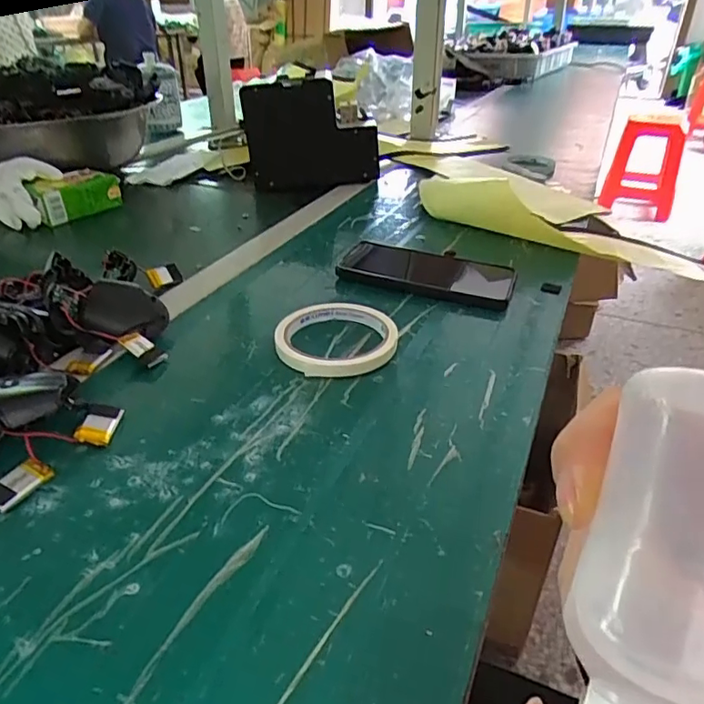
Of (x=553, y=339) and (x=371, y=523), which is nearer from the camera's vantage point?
(x=371, y=523)

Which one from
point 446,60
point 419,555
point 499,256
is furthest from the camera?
point 446,60

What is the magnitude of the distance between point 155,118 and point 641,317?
1.919 meters

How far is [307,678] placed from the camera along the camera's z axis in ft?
0.747

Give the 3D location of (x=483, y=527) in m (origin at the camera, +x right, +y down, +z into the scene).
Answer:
(0.070, 0.093, 0.295)

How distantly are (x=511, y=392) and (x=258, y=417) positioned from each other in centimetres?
17.9

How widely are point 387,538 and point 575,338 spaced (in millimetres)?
1868

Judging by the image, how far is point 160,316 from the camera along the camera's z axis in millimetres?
454

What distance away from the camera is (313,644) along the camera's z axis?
0.240 meters

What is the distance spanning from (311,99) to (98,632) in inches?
27.97

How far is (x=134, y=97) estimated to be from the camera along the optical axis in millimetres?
857

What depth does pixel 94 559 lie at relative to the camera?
273 mm

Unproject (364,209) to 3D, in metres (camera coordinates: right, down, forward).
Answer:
(0.016, -0.186, 0.723)

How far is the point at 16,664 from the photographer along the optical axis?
0.230 metres

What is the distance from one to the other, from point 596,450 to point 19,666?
242 mm

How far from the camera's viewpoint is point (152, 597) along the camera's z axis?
0.258 m

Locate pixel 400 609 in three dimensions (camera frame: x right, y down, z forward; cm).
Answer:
(2.2, 11.9, 25.5)

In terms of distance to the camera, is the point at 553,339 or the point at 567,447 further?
the point at 553,339

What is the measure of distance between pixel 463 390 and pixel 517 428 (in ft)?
0.168

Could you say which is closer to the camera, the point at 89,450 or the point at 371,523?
the point at 371,523

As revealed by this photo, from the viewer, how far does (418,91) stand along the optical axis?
105.9cm

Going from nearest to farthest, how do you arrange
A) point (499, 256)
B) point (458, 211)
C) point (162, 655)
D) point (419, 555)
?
1. point (162, 655)
2. point (419, 555)
3. point (499, 256)
4. point (458, 211)

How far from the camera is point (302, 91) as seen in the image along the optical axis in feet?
2.540
